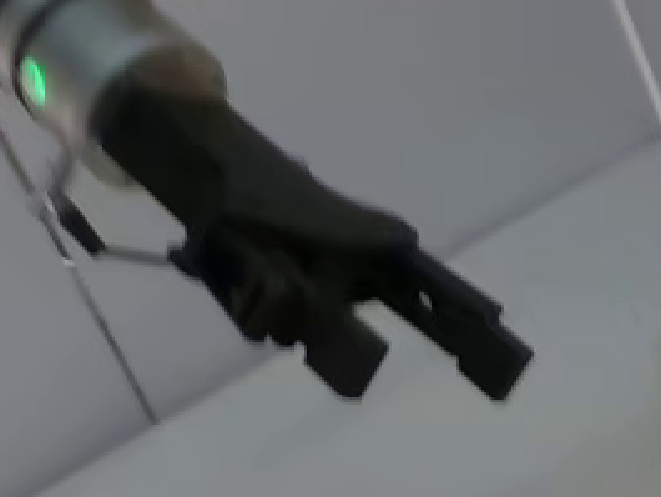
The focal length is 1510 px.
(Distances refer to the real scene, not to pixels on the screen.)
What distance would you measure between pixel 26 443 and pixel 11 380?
0.042 meters

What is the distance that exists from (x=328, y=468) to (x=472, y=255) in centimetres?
27.0

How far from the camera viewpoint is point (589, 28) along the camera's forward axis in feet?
3.390

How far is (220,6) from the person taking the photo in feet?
3.130

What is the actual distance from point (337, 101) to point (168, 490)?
29.2cm

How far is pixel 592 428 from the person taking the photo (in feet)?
2.194

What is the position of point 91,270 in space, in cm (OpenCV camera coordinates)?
(-15.1, 1.4, 95.1)

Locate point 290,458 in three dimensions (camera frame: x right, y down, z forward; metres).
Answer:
(-0.021, 0.111, 0.796)

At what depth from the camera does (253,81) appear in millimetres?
967

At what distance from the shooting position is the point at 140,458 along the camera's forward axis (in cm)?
90.5

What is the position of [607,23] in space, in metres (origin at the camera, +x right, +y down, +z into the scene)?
(0.186, -0.151, 1.037)

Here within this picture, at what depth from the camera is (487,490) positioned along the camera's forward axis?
655 millimetres

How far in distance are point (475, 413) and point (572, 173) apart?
0.341 m

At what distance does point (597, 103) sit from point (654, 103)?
4.3 cm

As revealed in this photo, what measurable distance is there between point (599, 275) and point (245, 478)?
9.03 inches

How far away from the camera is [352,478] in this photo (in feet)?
2.405

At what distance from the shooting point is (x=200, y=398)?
98.4 cm

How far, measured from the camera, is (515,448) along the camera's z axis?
68.5 centimetres
